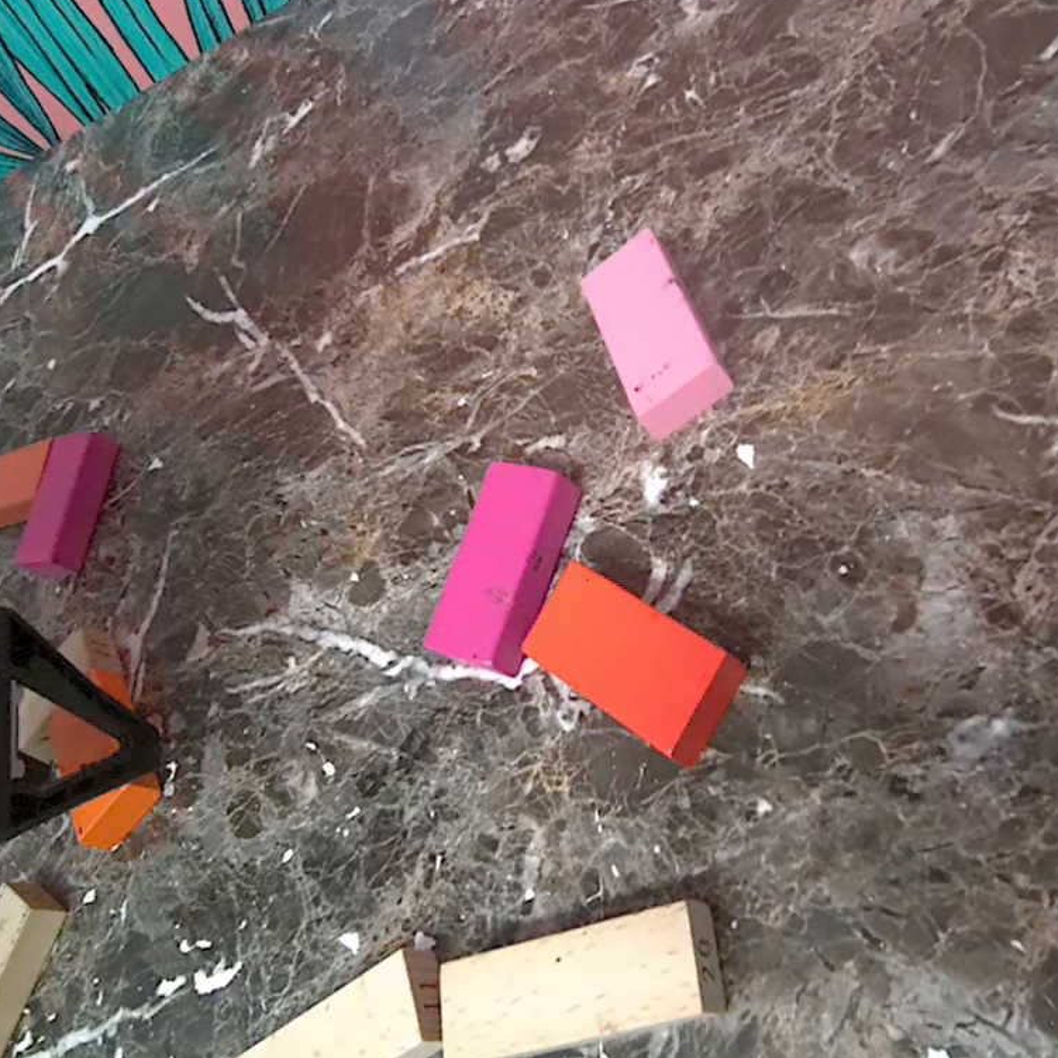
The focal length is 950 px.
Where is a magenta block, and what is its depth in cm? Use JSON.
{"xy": [526, 505], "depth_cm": 29.3}
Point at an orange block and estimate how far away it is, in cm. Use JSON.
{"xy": [620, 652], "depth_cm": 26.0}
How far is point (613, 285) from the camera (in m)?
0.306
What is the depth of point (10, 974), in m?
0.343
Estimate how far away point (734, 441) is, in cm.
28.3
